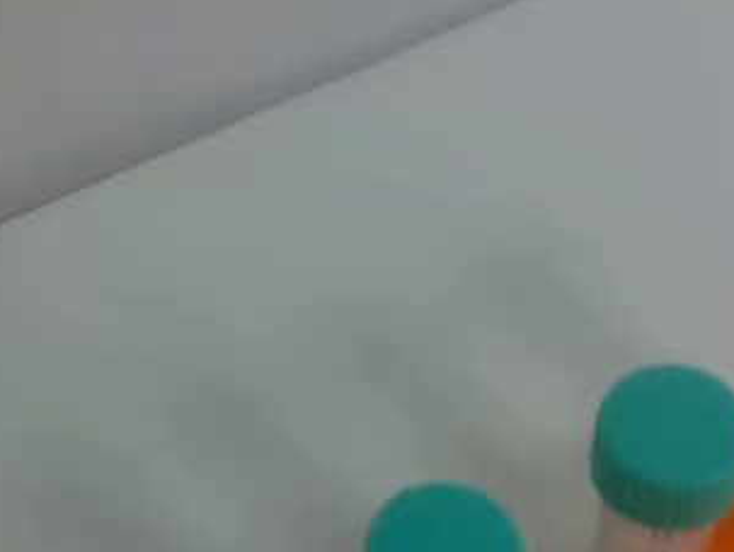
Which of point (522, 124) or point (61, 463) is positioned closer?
point (61, 463)

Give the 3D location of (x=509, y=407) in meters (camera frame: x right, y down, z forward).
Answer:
(0.031, 0.029, 0.319)

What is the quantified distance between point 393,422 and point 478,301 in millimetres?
41

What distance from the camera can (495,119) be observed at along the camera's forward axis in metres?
0.386

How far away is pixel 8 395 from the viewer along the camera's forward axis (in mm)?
327

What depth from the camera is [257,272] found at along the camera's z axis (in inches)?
13.80

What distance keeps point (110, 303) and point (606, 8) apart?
0.165 meters

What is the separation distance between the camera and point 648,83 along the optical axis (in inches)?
15.46

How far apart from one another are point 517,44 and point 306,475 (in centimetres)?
15.3

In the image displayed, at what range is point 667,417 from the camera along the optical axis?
0.191 metres

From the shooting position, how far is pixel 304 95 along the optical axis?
395 mm

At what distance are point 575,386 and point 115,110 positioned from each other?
142 mm

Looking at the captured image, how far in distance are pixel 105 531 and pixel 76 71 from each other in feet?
0.409

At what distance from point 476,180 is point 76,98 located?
0.102 meters

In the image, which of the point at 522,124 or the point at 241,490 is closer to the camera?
the point at 241,490

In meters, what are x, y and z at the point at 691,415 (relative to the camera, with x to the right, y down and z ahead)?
(0.042, 0.018, 0.191)

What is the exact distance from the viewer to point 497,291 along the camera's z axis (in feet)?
1.126

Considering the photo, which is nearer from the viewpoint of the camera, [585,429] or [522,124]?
[585,429]

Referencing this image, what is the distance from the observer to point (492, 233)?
1.170 feet

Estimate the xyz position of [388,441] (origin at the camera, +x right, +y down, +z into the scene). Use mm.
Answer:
(5, 36, 314)

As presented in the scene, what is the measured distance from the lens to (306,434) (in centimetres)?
31.6
